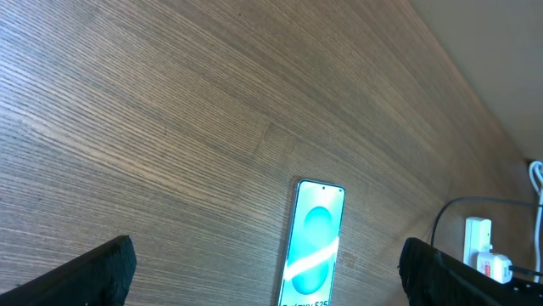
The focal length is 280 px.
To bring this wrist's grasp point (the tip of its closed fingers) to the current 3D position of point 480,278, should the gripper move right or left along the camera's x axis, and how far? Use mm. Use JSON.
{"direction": "right", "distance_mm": 51}

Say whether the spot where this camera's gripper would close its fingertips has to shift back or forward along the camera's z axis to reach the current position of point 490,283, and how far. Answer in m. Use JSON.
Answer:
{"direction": "back", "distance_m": 0.032}

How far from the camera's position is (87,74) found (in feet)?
0.641

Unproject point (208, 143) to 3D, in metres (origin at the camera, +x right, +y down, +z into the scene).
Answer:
(-0.056, -0.009, 0.243)

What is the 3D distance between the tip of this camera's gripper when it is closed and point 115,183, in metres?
0.159

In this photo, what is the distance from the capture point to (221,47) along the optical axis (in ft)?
0.821

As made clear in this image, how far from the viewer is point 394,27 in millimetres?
391

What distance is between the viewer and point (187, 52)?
23.4 cm

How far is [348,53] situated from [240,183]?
0.212 meters

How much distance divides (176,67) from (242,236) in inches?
6.37

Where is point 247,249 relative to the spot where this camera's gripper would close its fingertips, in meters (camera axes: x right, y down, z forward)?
(-0.022, 0.057, 0.167)

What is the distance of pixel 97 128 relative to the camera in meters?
0.198

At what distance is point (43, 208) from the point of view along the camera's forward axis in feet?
0.595

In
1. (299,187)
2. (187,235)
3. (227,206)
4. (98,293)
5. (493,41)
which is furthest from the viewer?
(493,41)

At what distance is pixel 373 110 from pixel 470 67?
0.273 m

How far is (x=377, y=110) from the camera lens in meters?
0.370

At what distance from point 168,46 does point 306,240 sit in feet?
0.747

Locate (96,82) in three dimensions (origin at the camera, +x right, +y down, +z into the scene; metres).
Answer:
(-0.128, -0.052, 0.198)

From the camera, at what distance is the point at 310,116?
0.306 meters

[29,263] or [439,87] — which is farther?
[439,87]

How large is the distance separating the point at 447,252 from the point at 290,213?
13.81 inches

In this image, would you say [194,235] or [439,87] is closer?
[194,235]

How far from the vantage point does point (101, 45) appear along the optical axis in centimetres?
20.0

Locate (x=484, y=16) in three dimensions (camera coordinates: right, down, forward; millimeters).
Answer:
(306, -198, 392)

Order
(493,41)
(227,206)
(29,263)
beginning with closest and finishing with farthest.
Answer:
(29,263) < (227,206) < (493,41)

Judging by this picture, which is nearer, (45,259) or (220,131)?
(45,259)

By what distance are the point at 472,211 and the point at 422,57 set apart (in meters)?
0.314
